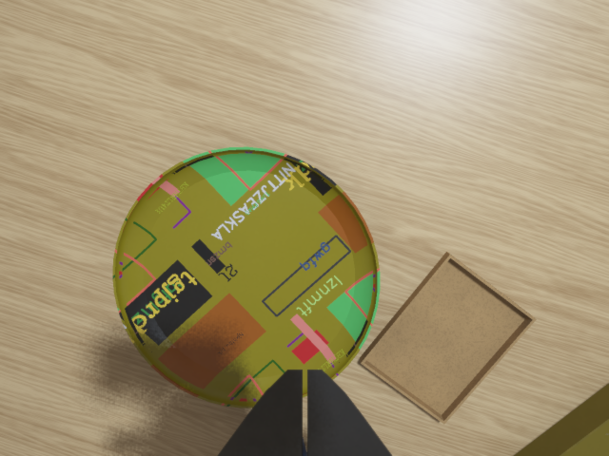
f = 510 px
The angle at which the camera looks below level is 81 degrees.
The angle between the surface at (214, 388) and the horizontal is 40 degrees.
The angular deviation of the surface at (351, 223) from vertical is 54 degrees.
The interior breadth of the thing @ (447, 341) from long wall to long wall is 7.1 cm.
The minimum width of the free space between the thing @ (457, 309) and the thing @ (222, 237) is 1.0 cm.
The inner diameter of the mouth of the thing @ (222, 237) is 17.7 cm.
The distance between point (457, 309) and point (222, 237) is 17.0 cm.
